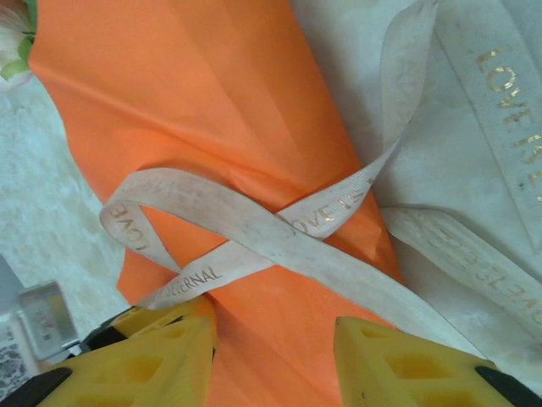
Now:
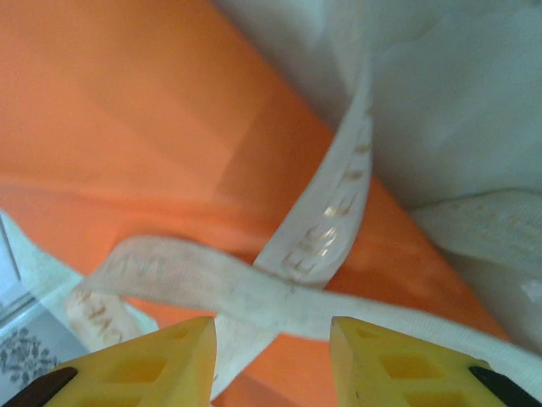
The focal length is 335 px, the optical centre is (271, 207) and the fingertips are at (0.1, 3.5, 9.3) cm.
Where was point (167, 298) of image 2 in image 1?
[197, 221]
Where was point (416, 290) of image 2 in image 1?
[371, 252]
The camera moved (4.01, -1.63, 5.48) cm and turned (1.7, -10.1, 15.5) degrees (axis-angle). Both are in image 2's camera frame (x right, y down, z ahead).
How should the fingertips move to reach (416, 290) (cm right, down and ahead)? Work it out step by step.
Match in image 1: (371, 252)
Lens distortion: small
Corrected for the turn = (371, 252) rotated by (-1.7, 10.1, -15.5) degrees = (450, 227)
Parallax in y = 227 - 290 = -63 px
Pixels from centre = 227 - 207 = 20 px
Depth = (focal length · move down - pixels from centre · move ahead) / parallax = (335 · (-1.63) - 20 · 5.48) / (-63) = (-546.05 - 109.6) / (-63) = -655.65 / (-63) = 10.4 cm
Right of the camera = (x - centre x) · depth / focal length = (416 - 271) · 10.4 / 335 = 4.5 cm
Down from the camera = (y - centre y) · depth / focal length = (290 - 207) · 10.4 / 335 = 2.6 cm
From the fingertips = (right, down, depth) - fingertips = (4.5, 2.6, 10.4) - (0.1, 3.5, 9.3) = (4.4, -0.9, 1.1) cm
Between the fingers? maybe
